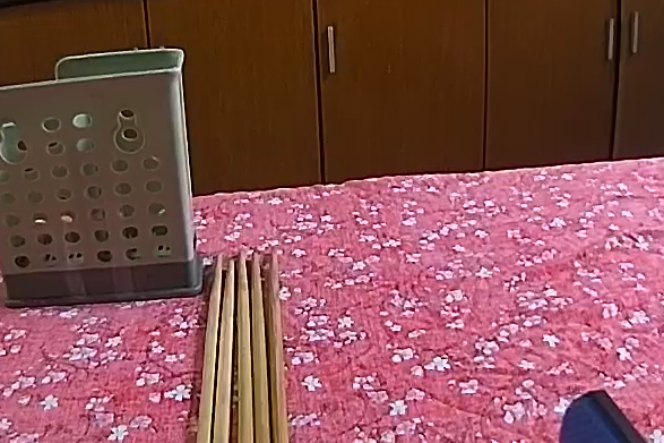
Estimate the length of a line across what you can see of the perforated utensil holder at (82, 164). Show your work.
Physical size ≈ 15.9 cm
Edge pixels: (67, 57), (90, 301)
Size in pixels = sqrt((90 - 67)^2 + (301 - 57)^2) = 245 px
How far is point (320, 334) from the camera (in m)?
0.385
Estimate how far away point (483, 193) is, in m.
0.561
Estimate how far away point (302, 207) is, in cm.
55.2
